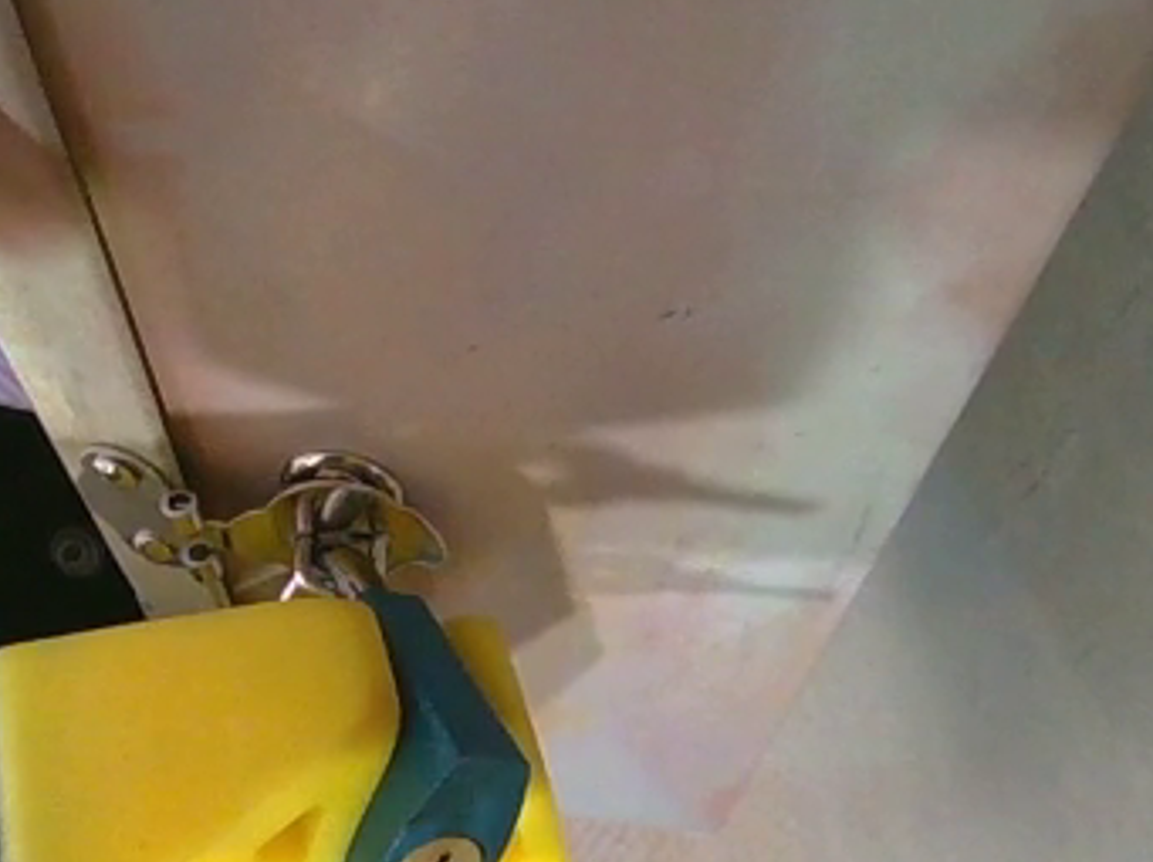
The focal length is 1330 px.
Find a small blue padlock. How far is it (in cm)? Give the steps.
Location: (458, 769)
Opposite edges: (380, 781), (525, 794)
Size in pixels = √((525 - 380)² + (794 - 781)²) = 146 px
True size ≈ 1.2 cm
Depth = focal length · true size / size in pixels = 1330 · 1.2 / 146 = 10.9 cm
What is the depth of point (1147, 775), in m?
0.185
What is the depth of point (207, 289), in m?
0.104
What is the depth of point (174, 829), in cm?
10.5
